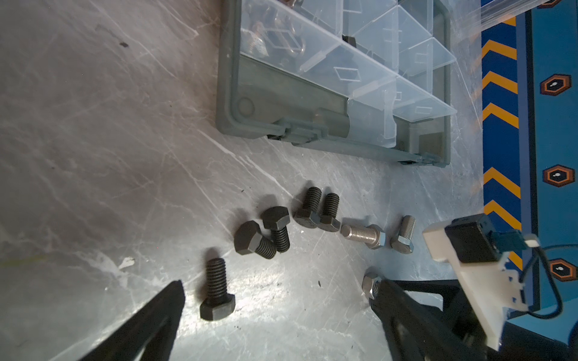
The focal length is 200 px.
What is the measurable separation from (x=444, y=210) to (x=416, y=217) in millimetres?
105

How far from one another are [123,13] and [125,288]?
160 millimetres

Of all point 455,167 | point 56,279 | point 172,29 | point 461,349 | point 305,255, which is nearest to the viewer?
point 461,349

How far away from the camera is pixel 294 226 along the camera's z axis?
194mm

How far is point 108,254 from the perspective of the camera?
120 mm

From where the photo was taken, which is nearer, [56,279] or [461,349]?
[461,349]

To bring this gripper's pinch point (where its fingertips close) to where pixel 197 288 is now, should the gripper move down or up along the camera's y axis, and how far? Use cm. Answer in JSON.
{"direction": "down", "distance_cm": 2.5}

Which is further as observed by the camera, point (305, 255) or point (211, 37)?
point (305, 255)

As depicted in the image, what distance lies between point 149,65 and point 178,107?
0.093 ft

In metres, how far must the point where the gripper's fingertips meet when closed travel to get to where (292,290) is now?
0.109

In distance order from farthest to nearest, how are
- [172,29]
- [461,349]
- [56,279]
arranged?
[172,29] > [56,279] > [461,349]

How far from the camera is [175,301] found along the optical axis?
0.087 m

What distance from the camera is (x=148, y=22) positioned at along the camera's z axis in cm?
13.2

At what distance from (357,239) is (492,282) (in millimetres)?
107

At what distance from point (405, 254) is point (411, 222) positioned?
4.3cm

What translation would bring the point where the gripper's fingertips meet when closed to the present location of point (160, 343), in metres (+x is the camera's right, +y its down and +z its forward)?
(-0.047, 0.011, -0.014)

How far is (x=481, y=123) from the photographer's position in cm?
50.0

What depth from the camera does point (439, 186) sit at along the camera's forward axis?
366mm

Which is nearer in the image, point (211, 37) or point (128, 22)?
point (128, 22)

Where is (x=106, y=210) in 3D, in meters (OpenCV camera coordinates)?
(-0.104, 0.019, 0.120)

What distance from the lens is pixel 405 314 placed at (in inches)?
2.97

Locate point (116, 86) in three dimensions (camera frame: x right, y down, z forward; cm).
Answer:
(-10.0, -5.2, 12.3)

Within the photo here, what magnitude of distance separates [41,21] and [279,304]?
236 mm

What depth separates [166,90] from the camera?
137mm

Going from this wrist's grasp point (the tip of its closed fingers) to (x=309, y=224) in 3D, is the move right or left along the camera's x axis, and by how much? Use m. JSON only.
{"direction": "right", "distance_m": 0.025}

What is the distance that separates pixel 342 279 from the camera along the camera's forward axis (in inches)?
8.97

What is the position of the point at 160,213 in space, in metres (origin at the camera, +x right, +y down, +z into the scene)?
(-0.080, 0.023, 0.135)
